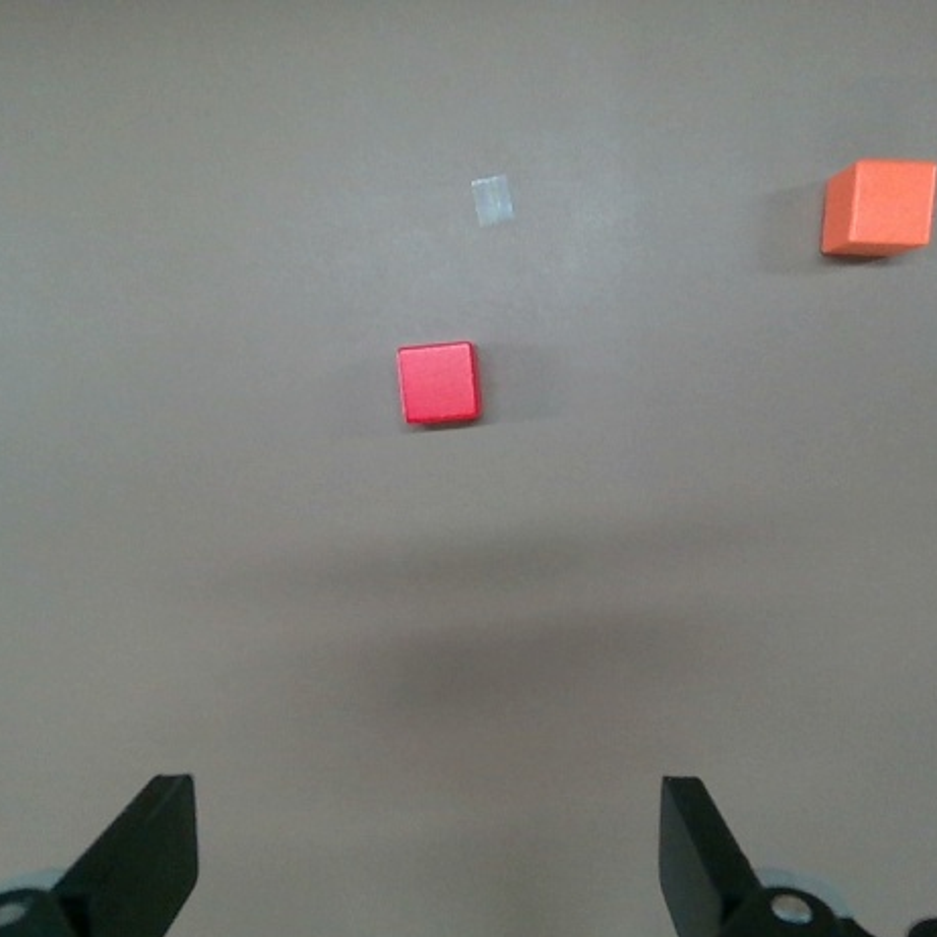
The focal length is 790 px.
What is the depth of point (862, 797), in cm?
59.2
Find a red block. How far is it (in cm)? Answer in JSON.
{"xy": [435, 375], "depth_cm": 50.3}
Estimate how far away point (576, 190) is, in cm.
52.4
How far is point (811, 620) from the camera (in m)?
0.570
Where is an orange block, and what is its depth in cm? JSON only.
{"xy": [883, 198], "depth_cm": 47.1}
